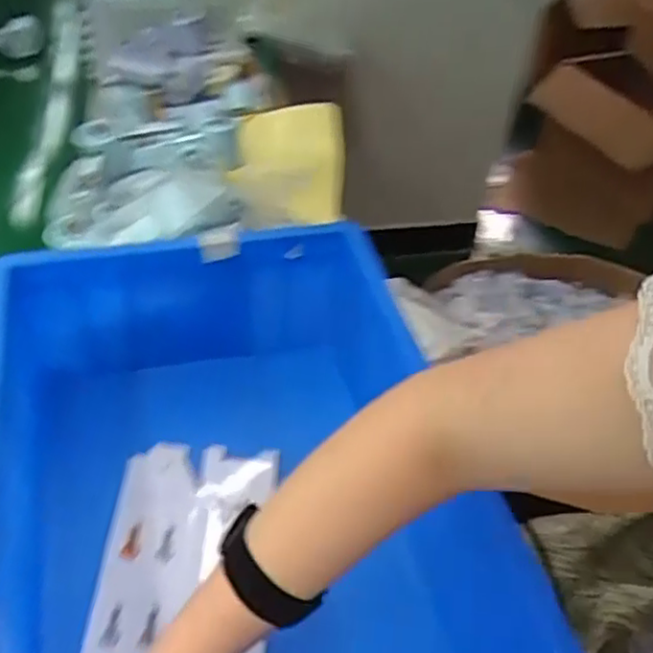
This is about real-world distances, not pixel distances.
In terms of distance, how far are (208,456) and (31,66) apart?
1.052m

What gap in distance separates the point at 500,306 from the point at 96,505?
94.1 centimetres

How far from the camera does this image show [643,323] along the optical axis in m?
0.234

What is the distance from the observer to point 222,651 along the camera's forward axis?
354mm

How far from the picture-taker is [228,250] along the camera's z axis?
0.630 meters

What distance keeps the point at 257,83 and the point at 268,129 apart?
0.316ft

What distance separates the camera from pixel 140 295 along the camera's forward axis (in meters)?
0.640

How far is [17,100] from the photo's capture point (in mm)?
1342

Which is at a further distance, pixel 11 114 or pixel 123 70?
pixel 11 114

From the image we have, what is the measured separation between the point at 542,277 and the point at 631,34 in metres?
1.422

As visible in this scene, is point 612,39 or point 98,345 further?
point 612,39

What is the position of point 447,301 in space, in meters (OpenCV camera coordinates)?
(0.250, -0.052, 1.415)

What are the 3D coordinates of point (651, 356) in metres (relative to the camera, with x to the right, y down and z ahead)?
(0.107, 0.010, 0.229)

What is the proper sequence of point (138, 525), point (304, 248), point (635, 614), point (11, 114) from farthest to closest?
1. point (11, 114)
2. point (635, 614)
3. point (304, 248)
4. point (138, 525)

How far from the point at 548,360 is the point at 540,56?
7.149ft

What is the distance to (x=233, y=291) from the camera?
0.671 m

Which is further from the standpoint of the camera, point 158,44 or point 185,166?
point 158,44

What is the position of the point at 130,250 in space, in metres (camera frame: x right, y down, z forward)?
(-0.178, -0.069, 0.598)

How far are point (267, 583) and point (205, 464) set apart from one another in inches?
11.23

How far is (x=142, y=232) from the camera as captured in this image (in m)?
0.720

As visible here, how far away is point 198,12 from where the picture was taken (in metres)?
1.095

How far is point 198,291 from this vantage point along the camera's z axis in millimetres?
657

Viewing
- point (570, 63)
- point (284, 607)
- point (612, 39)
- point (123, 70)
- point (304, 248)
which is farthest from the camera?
point (612, 39)
